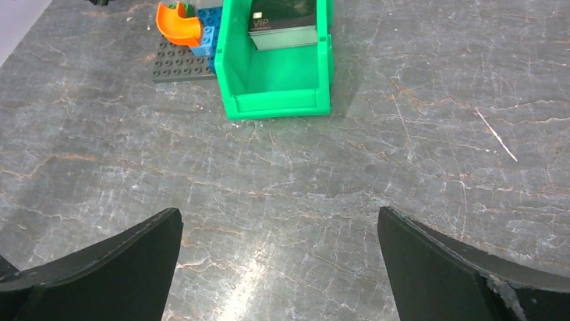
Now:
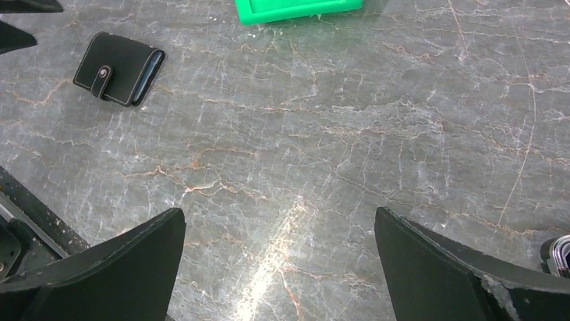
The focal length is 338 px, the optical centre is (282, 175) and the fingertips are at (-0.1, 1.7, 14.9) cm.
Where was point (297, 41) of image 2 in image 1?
[276, 134]
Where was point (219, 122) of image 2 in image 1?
[207, 203]
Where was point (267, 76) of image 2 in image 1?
[250, 164]
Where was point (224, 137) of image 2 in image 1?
[212, 217]
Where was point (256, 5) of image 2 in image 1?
[241, 106]
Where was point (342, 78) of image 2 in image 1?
[315, 169]
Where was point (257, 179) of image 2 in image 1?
[243, 257]
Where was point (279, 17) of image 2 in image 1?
[262, 116]
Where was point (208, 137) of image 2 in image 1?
[197, 217]
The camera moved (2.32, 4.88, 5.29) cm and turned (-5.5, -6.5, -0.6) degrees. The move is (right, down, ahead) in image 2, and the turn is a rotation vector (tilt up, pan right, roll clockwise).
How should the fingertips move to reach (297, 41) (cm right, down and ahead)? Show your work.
Same point in image 1: (276, 134)
Lens distortion: small
Without the rotation = (276, 134) rotated by (5.5, 6.5, 0.6) degrees = (315, 100)
Parallax in y = 100 - 41 = 59 px
Pixels from centre = 100 - 175 = -75 px
Depth = (focal length * move down - pixels from centre * move ahead) / parallax = (338 * 4.88 - (-75) * 5.29) / 59 = (1649.44 - (-396.75)) / 59 = 2046.19 / 59 = 34.7 cm
Right of the camera = (x - centre x) * depth / focal length = (297 - 282) * 34.7 / 338 = 1.5 cm
Down from the camera = (y - centre y) * depth / focal length = (41 - 175) * 34.7 / 338 = -13.8 cm
From the fingertips = (right, down, depth) - fingertips = (1.5, -13.8, 34.7) - (-0.1, 1.7, 14.9) = (1.6, -15.5, 19.8) cm
Between the fingers? no
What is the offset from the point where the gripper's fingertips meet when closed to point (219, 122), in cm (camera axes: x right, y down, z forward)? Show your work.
Same point in image 1: (207, 203)
Lens distortion: small
Without the rotation = (207, 203) rotated by (5.5, 6.5, 0.6) degrees = (246, 170)
Parallax in y = 170 - 122 = 48 px
Pixels from centre = 170 - 175 = -5 px
Depth = (focal length * move down - pixels from centre * move ahead) / parallax = (338 * 4.88 - (-5) * 5.29) / 48 = (1649.44 - (-26.45)) / 48 = 1675.89 / 48 = 34.9 cm
Right of the camera = (x - centre x) * depth / focal length = (219 - 282) * 34.9 / 338 = -6.5 cm
Down from the camera = (y - centre y) * depth / focal length = (122 - 175) * 34.9 / 338 = -5.5 cm
From the fingertips = (right, down, depth) - fingertips = (-6.5, -5.5, 34.9) - (-0.1, 1.7, 14.9) = (-6.4, -7.2, 20.0) cm
Between the fingers? no
